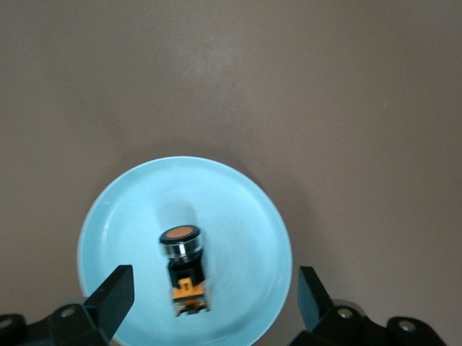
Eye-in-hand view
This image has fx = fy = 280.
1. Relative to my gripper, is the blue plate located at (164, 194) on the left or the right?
Left.
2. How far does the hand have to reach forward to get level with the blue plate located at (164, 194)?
93 millimeters.
